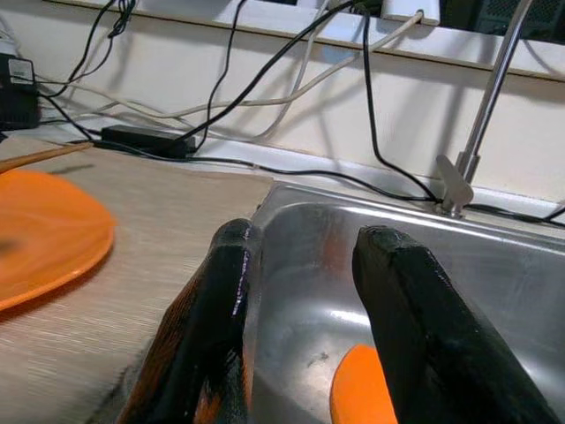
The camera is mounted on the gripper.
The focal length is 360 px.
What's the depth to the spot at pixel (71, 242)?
Approx. 23.5 cm.
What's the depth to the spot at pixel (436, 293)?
Approx. 6.5 cm.
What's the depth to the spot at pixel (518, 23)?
Approx. 40.8 cm.
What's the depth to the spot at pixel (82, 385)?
Approx. 14.4 cm.
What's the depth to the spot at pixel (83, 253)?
Approx. 22.3 cm.
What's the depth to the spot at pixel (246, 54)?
Approx. 54.4 cm.
